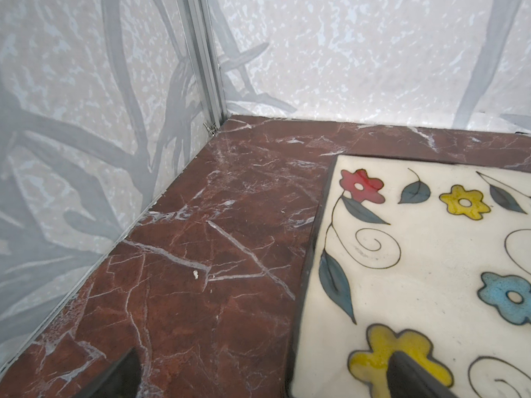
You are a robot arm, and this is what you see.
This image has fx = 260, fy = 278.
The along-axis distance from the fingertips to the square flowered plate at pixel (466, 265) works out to 0.076 meters.
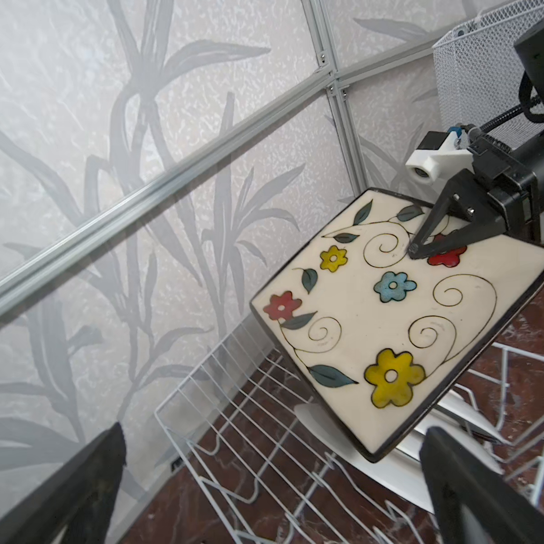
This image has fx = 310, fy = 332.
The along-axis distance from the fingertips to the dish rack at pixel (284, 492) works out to 0.199 meters.
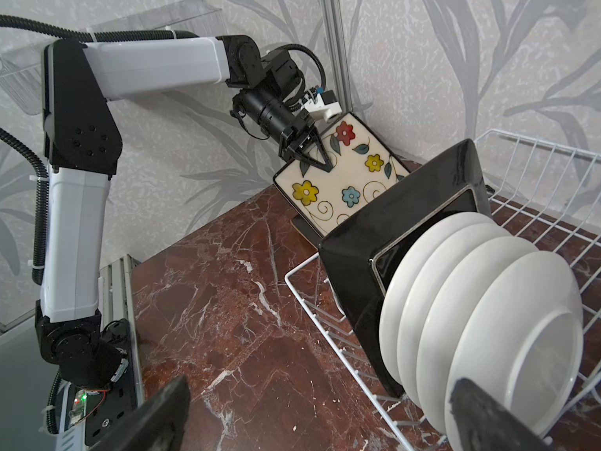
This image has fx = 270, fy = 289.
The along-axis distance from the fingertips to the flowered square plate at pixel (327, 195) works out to 0.427 meters.
